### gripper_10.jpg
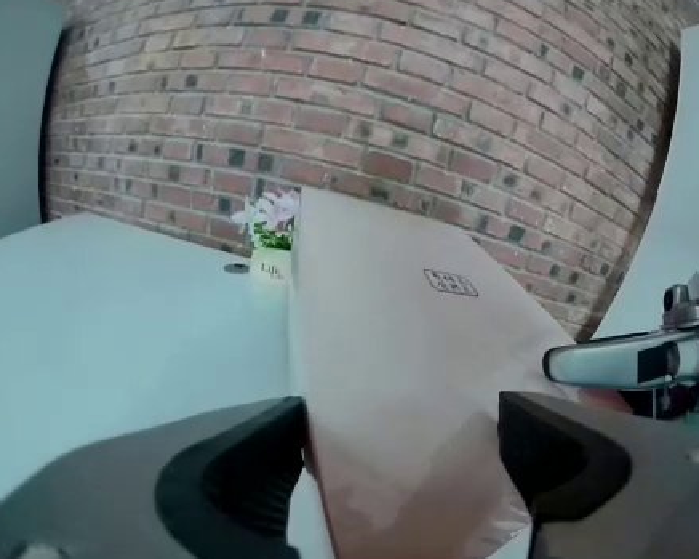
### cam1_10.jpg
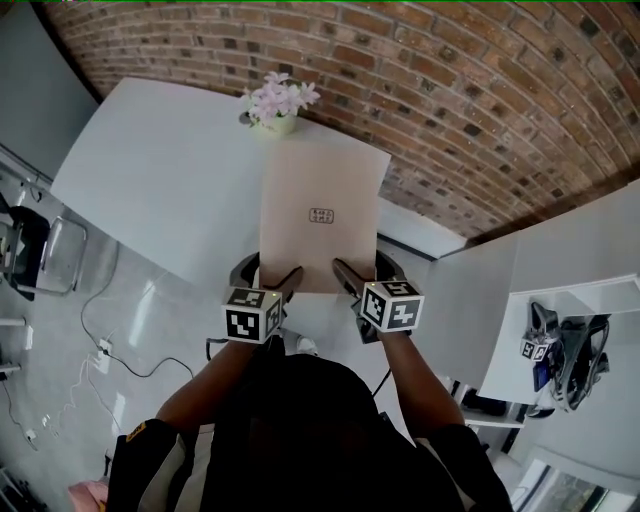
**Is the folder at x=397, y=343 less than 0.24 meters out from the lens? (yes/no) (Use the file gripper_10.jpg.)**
Yes

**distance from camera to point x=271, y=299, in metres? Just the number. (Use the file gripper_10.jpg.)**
0.451

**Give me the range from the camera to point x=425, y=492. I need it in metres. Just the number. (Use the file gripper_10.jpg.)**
0.066

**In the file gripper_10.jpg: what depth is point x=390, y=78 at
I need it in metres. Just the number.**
0.425

